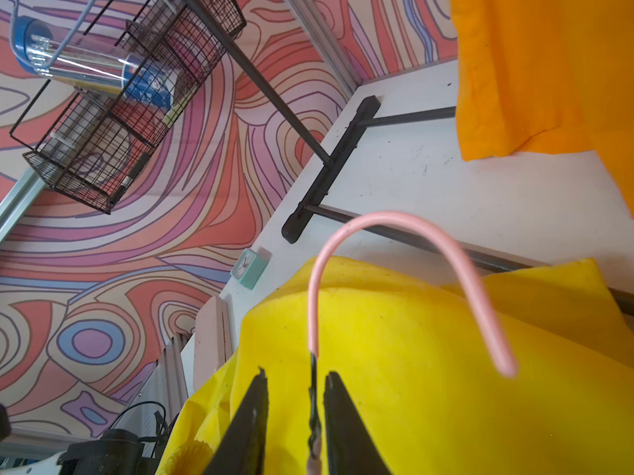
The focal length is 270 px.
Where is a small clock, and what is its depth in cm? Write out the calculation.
Pixel: (249, 264)
Endpoints: (239, 282), (258, 254)
Apparent size = √((258 − 239)² + (282 − 254)²) = 34 px
Actual size ≈ 6.1 cm
Distance from the camera = focal length × actual size / apparent size = 270 × 6.1 / 34 = 48.4 cm
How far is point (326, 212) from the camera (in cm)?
45.1
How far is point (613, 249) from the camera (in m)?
0.20
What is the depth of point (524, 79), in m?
0.24
